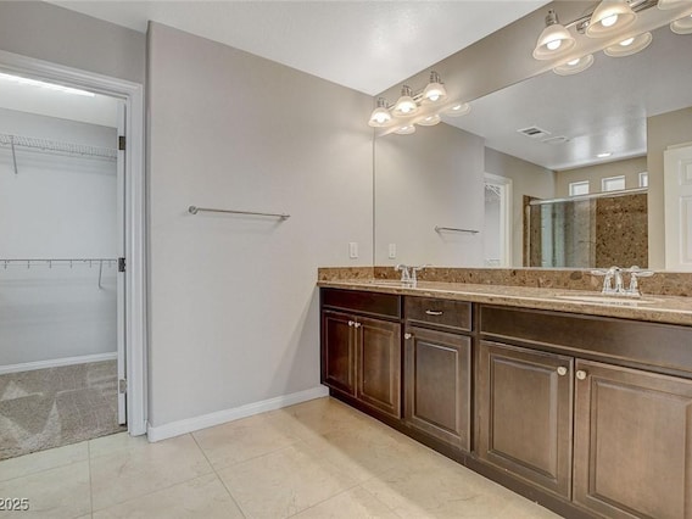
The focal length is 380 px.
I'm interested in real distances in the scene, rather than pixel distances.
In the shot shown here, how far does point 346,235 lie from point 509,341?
61.5 inches

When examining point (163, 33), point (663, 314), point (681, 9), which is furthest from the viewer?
point (163, 33)

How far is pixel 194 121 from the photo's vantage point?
87.9 inches

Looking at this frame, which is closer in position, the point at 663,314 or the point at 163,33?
the point at 663,314

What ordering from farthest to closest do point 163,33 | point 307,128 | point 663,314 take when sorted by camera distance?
point 307,128
point 163,33
point 663,314

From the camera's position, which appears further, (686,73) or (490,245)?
(490,245)

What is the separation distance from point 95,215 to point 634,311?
427 centimetres

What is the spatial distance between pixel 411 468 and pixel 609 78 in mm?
2093

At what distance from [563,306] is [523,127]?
1252 millimetres

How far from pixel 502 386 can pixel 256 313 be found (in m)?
1.53

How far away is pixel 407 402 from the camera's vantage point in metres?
2.05

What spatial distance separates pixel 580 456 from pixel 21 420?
9.80 ft

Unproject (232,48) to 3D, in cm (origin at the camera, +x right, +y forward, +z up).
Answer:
(-71, 236, 131)

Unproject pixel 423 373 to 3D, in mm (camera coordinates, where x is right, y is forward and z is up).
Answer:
(400, 1956, -587)

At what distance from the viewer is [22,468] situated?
184 cm

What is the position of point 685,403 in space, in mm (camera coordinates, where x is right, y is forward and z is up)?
(1010, 1121, -430)

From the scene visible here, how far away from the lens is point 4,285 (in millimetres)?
3325

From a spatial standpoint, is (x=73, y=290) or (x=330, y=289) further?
(x=73, y=290)

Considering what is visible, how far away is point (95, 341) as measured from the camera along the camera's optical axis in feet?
12.3

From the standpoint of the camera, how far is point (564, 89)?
6.43ft

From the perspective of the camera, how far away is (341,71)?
2.64 meters

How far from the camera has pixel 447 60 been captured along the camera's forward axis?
8.15 feet

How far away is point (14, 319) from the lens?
11.0 ft
